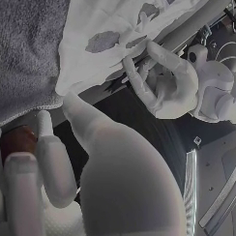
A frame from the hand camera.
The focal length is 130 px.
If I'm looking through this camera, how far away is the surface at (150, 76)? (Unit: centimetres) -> Looking through the camera, the surface at (150, 76) is about 27.3 cm away.
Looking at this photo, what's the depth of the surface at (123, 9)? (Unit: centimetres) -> The surface at (123, 9) appears at a camera distance of 10.1 cm.
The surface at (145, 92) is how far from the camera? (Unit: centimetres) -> The estimated depth of the surface at (145, 92) from the camera is 25.5 cm.
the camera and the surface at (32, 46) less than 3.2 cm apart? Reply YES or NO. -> NO.
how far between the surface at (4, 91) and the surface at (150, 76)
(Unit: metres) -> The estimated distance from the surface at (150, 76) to the surface at (4, 91) is 0.257 m.
